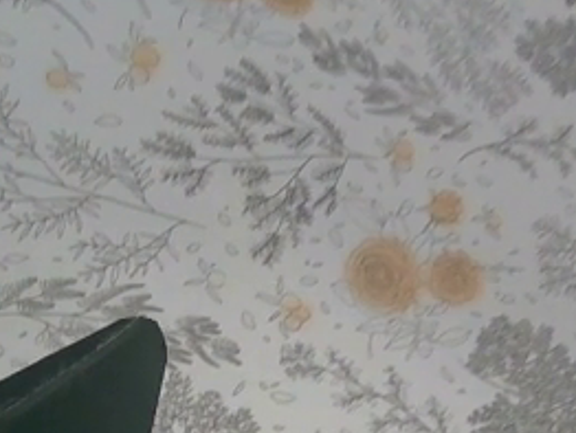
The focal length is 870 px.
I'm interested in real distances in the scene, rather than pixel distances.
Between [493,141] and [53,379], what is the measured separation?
0.398 metres

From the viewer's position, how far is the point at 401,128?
0.464 m

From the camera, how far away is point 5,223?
1.267 ft

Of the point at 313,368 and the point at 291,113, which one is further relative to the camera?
the point at 291,113

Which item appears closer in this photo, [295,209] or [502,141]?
[295,209]

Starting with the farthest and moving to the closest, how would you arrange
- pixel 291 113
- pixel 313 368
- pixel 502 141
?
pixel 502 141, pixel 291 113, pixel 313 368

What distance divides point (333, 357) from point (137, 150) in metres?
0.133

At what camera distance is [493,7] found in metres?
0.511

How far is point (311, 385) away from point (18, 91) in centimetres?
18.7

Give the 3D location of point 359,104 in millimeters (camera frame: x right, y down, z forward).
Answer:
(39, -59, 460)

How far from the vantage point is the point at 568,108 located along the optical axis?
50.7 centimetres

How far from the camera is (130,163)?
1.349 ft

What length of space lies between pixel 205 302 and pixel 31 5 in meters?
0.159

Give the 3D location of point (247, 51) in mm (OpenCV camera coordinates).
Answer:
(-19, -84, 449)

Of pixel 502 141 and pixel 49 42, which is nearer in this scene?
pixel 49 42

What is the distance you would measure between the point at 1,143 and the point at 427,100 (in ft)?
0.717

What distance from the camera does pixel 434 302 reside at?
1.440ft

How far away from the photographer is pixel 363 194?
44.5 cm

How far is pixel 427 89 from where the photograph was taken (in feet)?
1.567

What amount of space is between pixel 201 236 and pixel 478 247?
149mm

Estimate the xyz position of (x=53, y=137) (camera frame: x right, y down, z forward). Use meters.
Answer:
(-0.103, -0.035, 0.404)

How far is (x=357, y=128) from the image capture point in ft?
1.494

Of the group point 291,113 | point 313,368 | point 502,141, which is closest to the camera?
point 313,368
